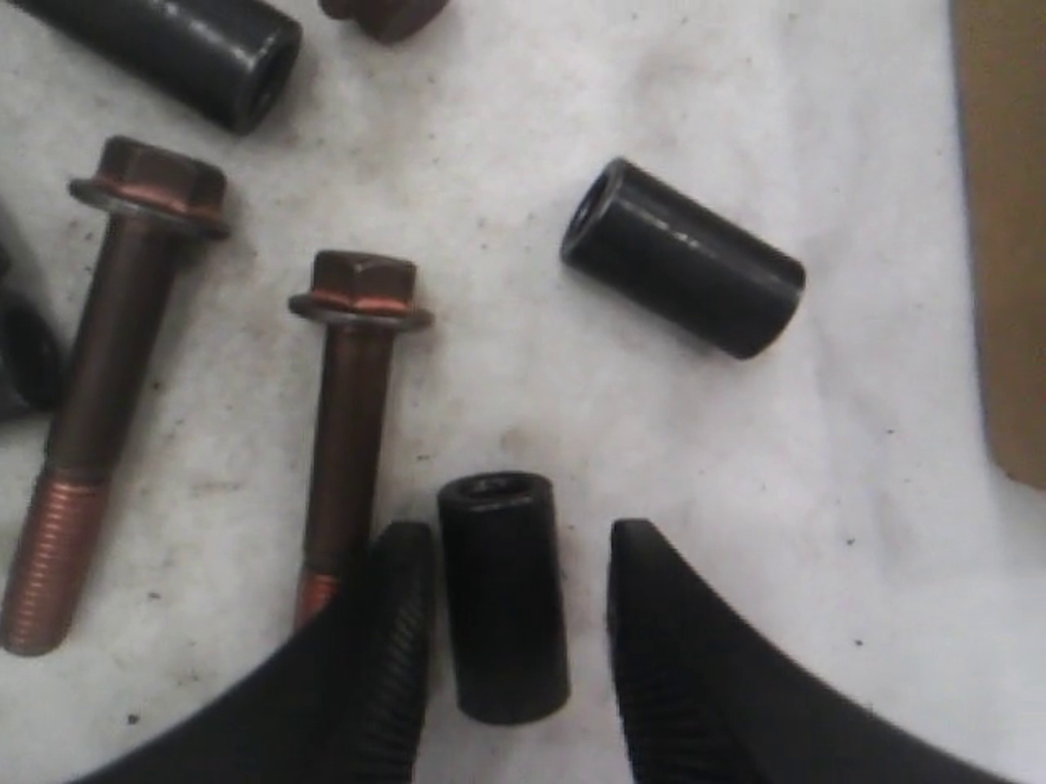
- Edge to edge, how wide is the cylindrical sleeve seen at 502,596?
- 1.7 cm
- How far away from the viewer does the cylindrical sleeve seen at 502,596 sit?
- 11.2 cm
